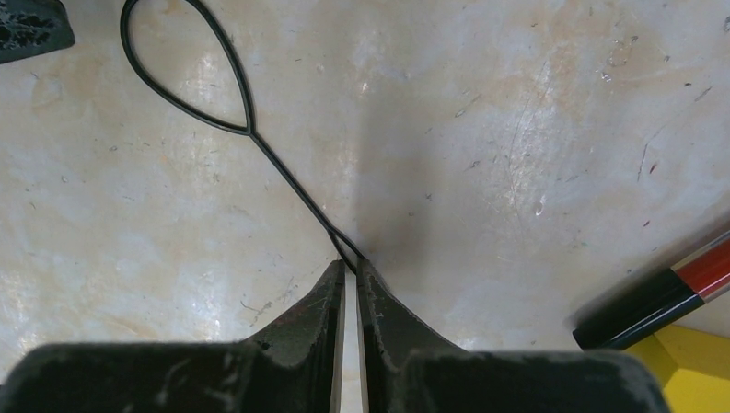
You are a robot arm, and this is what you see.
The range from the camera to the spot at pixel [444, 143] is 0.13 metres.
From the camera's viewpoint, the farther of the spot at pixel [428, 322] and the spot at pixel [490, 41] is the spot at pixel [428, 322].
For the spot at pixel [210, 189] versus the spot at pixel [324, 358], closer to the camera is the spot at pixel [324, 358].
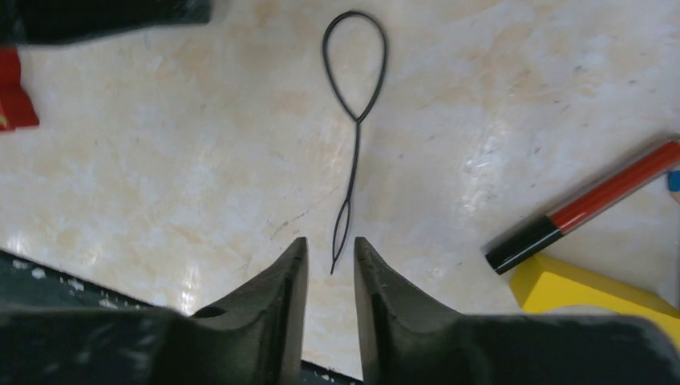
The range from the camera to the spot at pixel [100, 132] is 0.22 metres.
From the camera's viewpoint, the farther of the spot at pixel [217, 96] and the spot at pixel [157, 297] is the spot at pixel [157, 297].
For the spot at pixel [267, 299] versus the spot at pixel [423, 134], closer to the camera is the spot at pixel [267, 299].
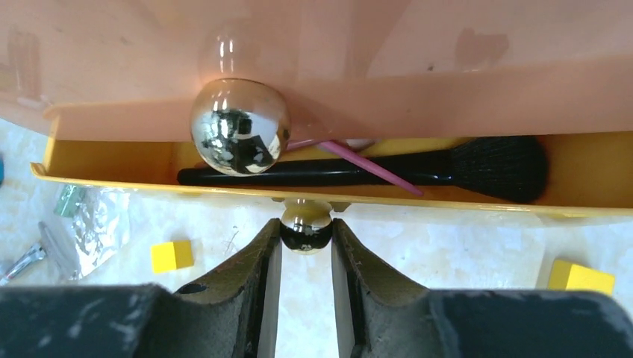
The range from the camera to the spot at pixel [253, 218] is 0.30 metres.
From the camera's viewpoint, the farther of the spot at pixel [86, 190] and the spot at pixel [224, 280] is the spot at pixel [86, 190].
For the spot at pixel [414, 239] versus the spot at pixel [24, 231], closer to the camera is the spot at pixel [414, 239].
